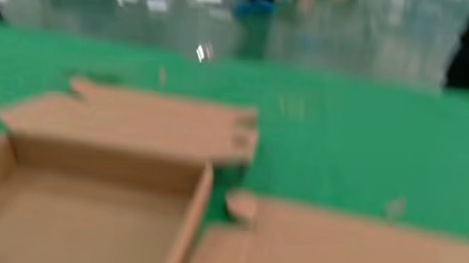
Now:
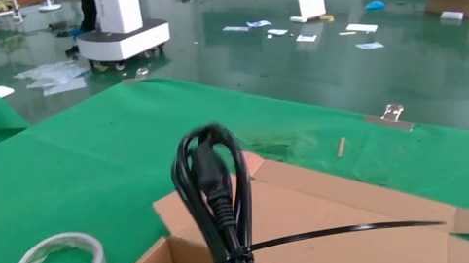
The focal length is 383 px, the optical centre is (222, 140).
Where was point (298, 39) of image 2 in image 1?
[148, 2]
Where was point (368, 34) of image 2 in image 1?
[214, 1]
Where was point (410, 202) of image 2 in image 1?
[206, 107]
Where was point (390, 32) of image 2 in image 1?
[234, 1]
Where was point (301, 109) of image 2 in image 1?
[131, 49]
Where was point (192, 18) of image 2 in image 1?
out of view
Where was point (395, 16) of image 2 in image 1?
out of view
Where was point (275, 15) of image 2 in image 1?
out of view
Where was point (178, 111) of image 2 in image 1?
[16, 51]
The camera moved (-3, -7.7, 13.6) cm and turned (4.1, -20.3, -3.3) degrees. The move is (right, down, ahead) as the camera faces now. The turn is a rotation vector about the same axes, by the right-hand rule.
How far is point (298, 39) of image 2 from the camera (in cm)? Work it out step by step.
Match in image 1: (148, 2)
Lens distortion: small
With the camera's turn undone = (148, 2) rotated by (-4.1, 20.3, 3.3) degrees = (292, 33)
Disparity in x = 292 - 298 = -6 px, too small to triangulate
Estimated depth ≈ 339.9 cm
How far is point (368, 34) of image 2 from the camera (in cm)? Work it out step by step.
Match in image 1: (214, 1)
Lens distortion: small
With the camera's turn undone = (214, 1) rotated by (-4.1, 20.3, 3.3) degrees = (361, 28)
Disparity in x = 361 - 368 = -7 px, too small to triangulate
Estimated depth ≈ 338.3 cm
